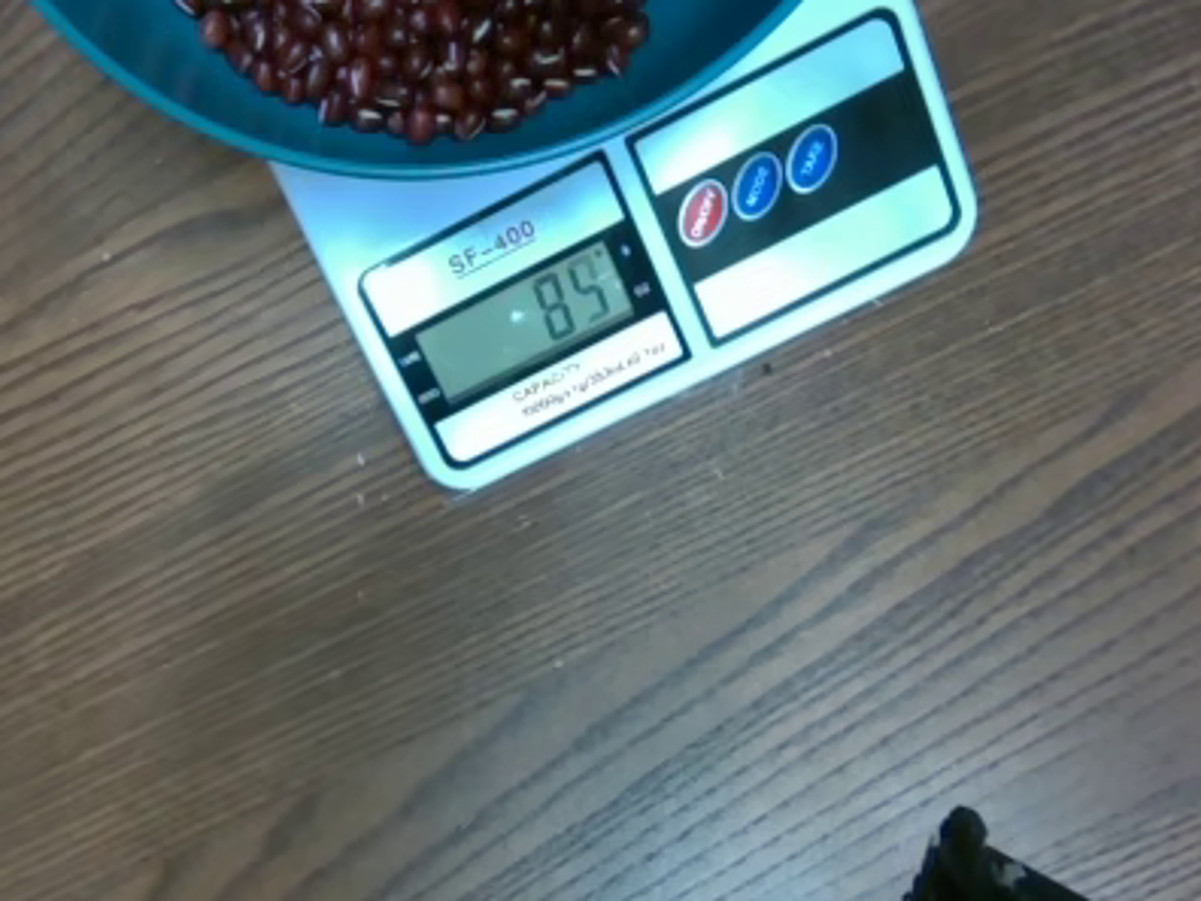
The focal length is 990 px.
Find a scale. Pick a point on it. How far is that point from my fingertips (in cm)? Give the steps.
Where the fingertips would meet: at (449, 885), depth ≈ 9.5 cm
Scale: at (559, 286), depth ≈ 24.7 cm
Ahead = object depth - fingertip depth = 24.7 - 9.5 = 15.2 cm
Right of the fingertips ≈ 2.6 cm
Down from the fingertips ≈ -9.6 cm
Straight-line distance = sqrt(ahead^2 + right^2 + down^2) = sqrt(15.2^2 + 2.6^2 + (-9.6)^2) = 18.2 cm
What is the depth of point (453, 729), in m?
0.288
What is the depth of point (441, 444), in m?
0.257
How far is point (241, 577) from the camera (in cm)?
28.2
